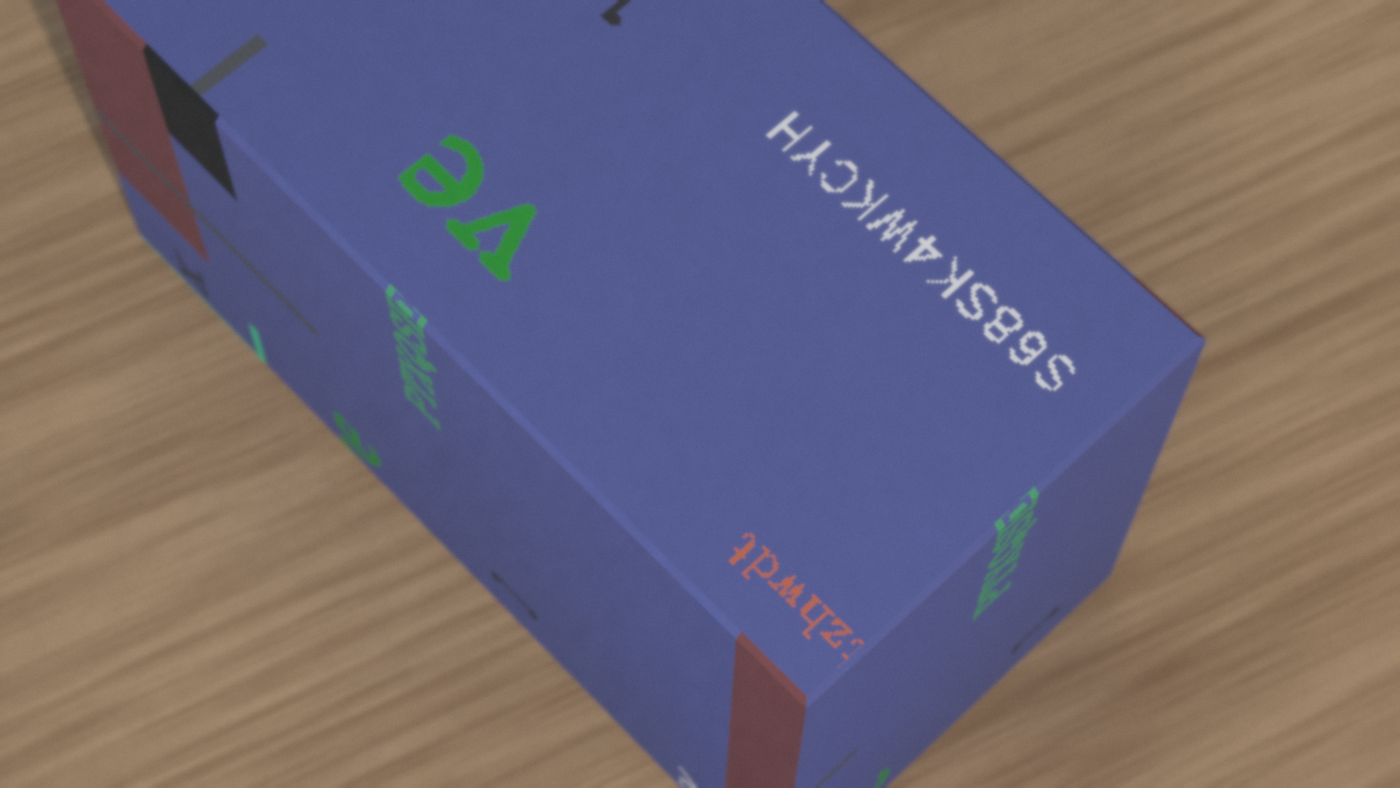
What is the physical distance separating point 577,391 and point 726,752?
53 millimetres

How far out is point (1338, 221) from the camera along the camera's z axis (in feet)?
1.323

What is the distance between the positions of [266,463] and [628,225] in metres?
0.090

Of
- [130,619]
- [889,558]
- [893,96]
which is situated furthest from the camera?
[130,619]

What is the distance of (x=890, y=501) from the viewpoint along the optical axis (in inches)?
11.94

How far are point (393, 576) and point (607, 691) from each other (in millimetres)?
36

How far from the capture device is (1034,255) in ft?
1.036

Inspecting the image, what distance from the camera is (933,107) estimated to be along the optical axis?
0.324 metres

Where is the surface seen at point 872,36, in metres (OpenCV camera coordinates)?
(0.025, -0.052, 0.415)

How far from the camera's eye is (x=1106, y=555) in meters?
0.366

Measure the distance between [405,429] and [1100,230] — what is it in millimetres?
110

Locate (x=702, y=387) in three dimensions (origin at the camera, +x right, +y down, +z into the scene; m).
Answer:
(0.000, -0.001, 0.309)

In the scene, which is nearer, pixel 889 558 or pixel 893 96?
pixel 889 558

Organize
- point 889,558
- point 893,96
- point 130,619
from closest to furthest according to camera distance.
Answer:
point 889,558
point 893,96
point 130,619

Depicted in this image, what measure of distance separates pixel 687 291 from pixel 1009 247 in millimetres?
36

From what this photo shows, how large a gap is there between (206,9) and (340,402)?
0.063 meters

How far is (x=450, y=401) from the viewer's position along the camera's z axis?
32.4 centimetres

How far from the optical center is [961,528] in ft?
0.992

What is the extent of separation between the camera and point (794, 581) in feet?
0.983

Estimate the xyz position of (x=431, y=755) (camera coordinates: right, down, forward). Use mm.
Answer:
(-35, 47, 369)

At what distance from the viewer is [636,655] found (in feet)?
1.105

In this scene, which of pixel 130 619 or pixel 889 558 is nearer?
pixel 889 558
